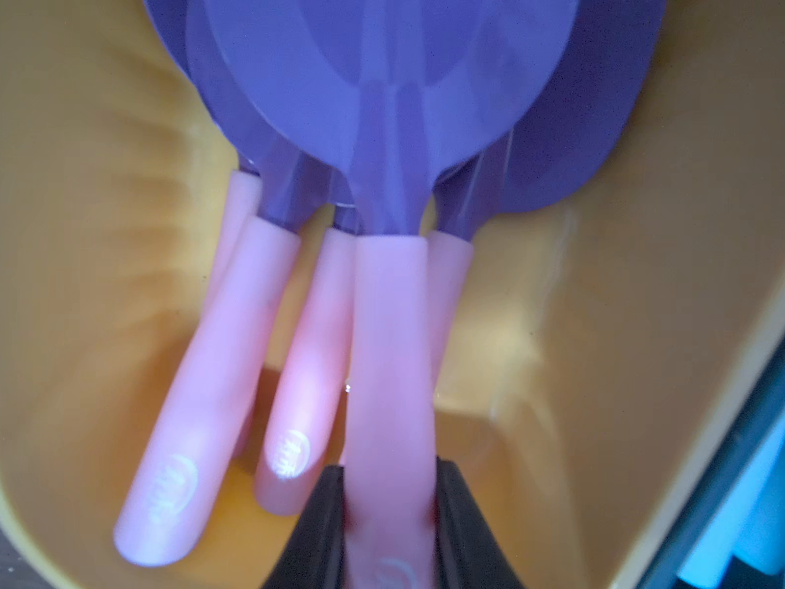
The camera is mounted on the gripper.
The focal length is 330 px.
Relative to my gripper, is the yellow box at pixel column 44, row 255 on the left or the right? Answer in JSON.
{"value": "left"}
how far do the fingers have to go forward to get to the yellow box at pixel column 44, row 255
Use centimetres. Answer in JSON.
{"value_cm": 1.9}
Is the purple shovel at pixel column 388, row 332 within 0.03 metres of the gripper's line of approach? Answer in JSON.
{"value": false}
